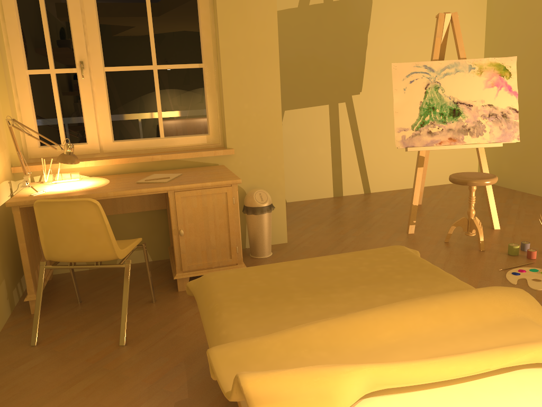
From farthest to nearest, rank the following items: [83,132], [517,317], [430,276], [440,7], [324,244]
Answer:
[440,7], [324,244], [83,132], [430,276], [517,317]

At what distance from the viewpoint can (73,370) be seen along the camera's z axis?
228cm

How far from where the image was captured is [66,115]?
348 centimetres

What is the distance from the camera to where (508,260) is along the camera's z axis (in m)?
3.36

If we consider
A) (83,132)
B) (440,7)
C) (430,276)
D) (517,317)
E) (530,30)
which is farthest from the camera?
(440,7)

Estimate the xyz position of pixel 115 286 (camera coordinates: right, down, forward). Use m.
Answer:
(-1.08, 0.58, 3.27)

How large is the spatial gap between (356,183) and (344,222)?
3.98 feet

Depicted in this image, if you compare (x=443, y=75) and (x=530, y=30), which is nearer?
(x=443, y=75)

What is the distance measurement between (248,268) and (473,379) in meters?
1.16

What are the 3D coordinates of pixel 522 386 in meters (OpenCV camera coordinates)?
(0.74, 0.54, 1.39)

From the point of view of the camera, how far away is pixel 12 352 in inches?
97.3

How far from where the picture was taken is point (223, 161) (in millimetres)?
3710

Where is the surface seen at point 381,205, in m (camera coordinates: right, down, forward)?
(1.19, 0.02, 5.08)

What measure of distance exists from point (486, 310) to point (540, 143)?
4053mm

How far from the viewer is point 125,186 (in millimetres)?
2995

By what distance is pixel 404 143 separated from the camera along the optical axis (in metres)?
3.97

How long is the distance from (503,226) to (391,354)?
10.2ft

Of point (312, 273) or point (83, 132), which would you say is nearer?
point (312, 273)

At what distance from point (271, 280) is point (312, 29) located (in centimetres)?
370

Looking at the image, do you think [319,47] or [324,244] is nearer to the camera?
[324,244]

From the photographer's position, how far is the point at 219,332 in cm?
174

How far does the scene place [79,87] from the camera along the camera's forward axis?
3.45 meters

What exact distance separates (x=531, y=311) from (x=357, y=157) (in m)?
3.90
